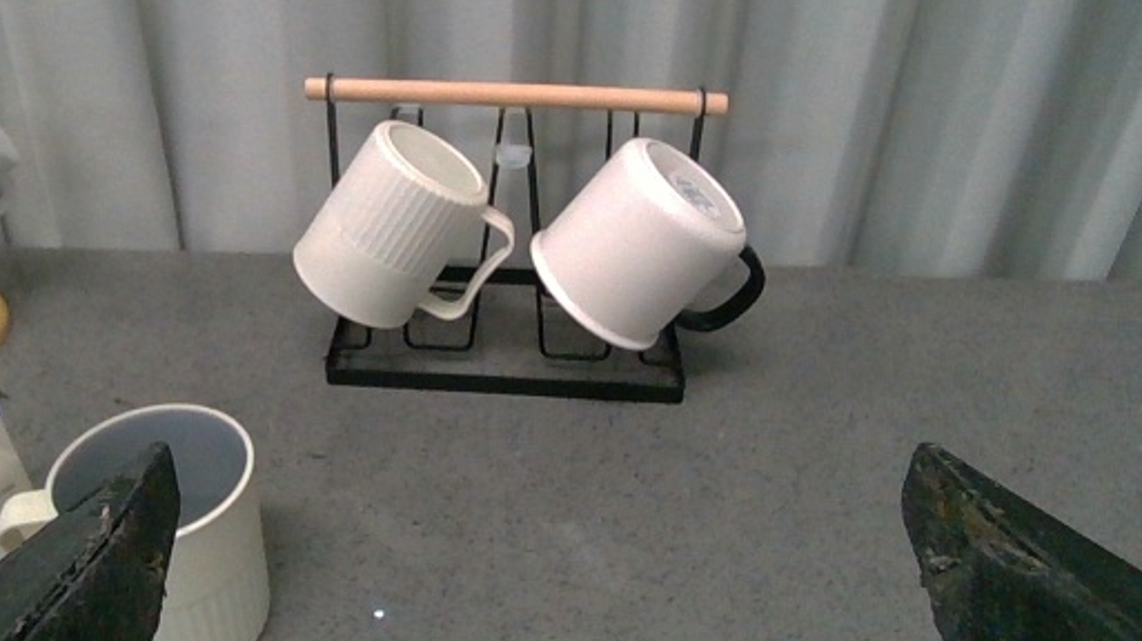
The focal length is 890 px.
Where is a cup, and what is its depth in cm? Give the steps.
Location: (408, 201)
Opposite edges: (354, 319), (464, 159)
Size in the image = √((464 - 354)² + (319 - 159)²) = 194 px
Actual size ≈ 11.3 cm
Depth = focal length × actual size / size in the image = 890 × 11.3 / 194 = 51.8 cm
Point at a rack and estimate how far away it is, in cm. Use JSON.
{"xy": [517, 346], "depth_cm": 60.1}
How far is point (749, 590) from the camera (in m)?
0.429
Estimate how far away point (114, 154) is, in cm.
66.7
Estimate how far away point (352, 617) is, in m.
0.415
